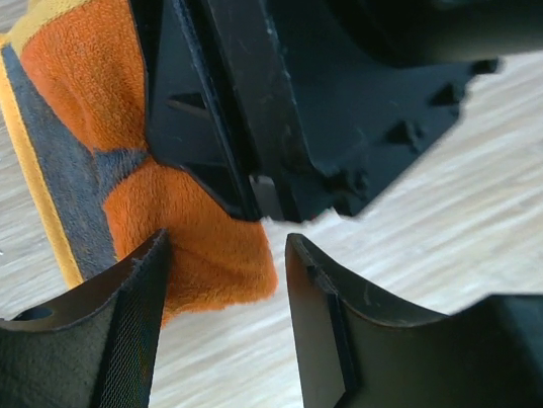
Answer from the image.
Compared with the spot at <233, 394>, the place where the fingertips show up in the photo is higher.
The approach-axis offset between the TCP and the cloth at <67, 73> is 3.3 centimeters.
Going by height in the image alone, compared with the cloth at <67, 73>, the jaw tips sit lower.
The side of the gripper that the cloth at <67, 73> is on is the left.
